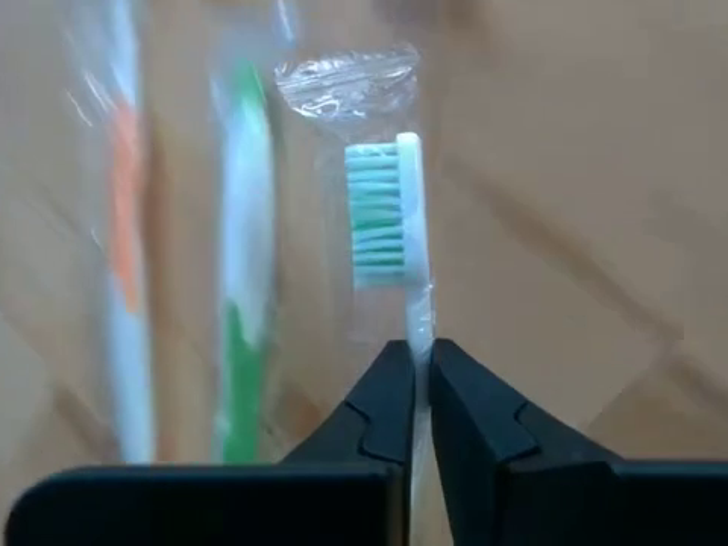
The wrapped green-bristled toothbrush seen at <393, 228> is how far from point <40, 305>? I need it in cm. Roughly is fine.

12 centimetres

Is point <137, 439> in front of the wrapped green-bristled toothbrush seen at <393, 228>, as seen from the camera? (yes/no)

No

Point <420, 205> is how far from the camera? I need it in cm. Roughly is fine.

11 centimetres

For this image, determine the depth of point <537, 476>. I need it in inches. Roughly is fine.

2 inches

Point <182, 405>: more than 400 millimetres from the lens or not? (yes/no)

No

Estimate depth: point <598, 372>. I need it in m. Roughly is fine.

0.11 metres

